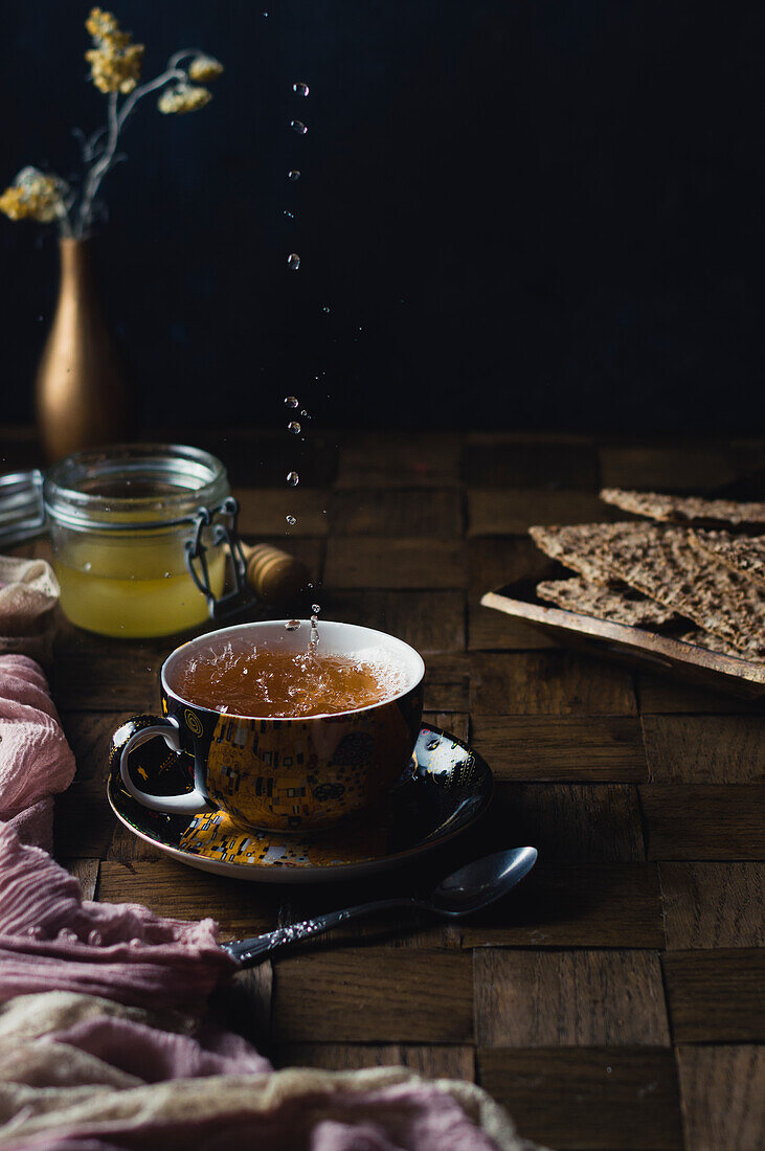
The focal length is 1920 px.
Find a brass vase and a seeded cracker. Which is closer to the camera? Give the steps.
Brass vase: at (81, 366), depth ≈ 115.7 cm
Seeded cracker: at (604, 602), depth ≈ 93.9 cm
Depths: 93.9 < 115.7
Closer to the camera: seeded cracker
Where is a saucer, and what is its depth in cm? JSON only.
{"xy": [321, 852], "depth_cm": 72.7}
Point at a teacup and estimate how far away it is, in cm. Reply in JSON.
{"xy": [285, 747], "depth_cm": 71.3}
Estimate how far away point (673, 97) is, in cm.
143.8
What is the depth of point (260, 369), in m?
1.509
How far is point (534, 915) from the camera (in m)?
0.723
